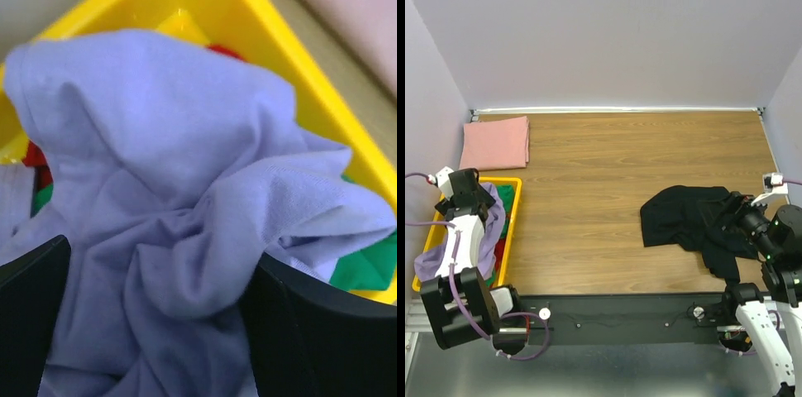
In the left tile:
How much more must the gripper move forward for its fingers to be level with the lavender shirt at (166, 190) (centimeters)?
0.8 cm.
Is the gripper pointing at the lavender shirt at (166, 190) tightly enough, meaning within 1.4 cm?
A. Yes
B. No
B
